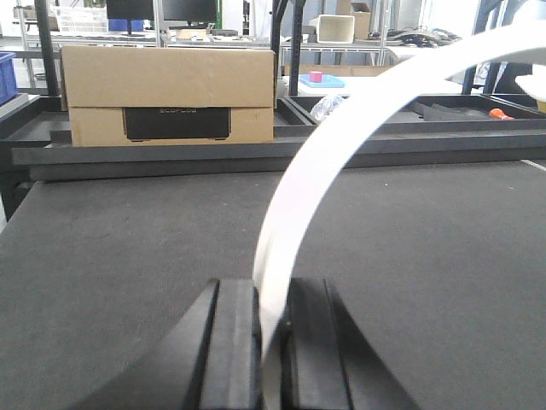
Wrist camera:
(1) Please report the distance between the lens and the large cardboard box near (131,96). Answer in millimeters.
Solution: 916 millimeters
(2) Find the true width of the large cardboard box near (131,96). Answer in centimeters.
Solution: 20.8 centimeters
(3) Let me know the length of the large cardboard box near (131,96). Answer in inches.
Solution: 17.5 inches
